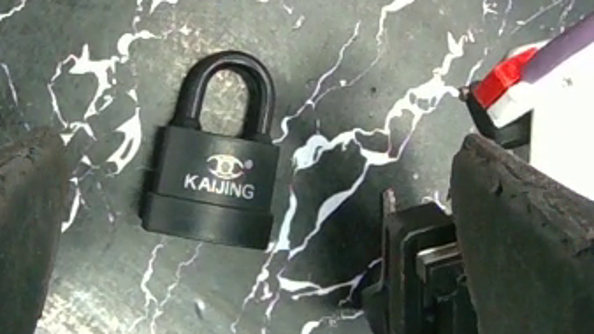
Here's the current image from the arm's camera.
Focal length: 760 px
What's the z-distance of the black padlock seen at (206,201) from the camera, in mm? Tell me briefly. The black padlock seen at (206,201) has a depth from the camera of 333 millimetres.
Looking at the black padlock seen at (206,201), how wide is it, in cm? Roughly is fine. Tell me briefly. The span of the black padlock seen at (206,201) from edge to edge is 5 centimetres.
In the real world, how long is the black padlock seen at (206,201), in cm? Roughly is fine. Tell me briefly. The length of the black padlock seen at (206,201) is about 9 centimetres.
